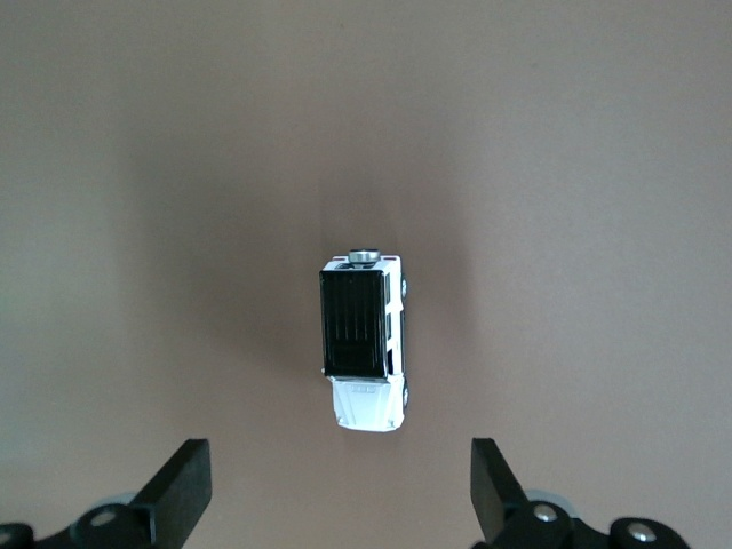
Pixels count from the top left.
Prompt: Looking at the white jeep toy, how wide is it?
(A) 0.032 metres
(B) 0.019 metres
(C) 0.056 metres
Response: C

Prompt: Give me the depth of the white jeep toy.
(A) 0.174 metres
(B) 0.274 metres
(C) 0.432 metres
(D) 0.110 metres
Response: B

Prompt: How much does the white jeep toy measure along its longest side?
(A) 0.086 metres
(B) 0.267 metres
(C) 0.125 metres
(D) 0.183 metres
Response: C

